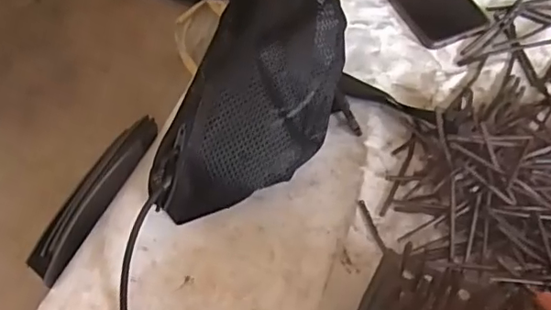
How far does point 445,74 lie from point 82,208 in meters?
0.363

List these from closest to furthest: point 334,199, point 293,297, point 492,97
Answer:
point 293,297
point 334,199
point 492,97

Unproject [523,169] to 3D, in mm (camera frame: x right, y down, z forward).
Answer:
(209, 12, 474)

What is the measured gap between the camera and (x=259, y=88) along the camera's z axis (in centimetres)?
44.0

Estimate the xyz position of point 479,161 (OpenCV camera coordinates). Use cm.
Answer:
(16.9, 0.6, 46.8)

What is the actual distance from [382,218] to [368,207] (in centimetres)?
1.5

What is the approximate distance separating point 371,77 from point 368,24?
0.237 feet

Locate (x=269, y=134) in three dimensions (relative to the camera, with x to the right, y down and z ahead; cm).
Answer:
(-0.5, -1.7, 44.5)

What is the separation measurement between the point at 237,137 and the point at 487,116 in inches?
9.53

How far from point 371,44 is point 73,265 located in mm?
354

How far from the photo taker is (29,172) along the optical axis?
119.3 cm

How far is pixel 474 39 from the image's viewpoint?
1.879 feet

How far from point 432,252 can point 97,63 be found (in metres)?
1.101

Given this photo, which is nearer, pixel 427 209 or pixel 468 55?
pixel 427 209

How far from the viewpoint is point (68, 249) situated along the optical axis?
0.441 meters

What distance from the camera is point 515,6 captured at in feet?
1.929

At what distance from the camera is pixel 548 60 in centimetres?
56.4

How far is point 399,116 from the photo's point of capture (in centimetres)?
52.0

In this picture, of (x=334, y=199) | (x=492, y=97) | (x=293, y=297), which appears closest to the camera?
(x=293, y=297)

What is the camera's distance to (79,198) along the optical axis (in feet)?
1.495

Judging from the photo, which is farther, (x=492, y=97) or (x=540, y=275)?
(x=492, y=97)

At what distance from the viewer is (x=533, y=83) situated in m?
0.543
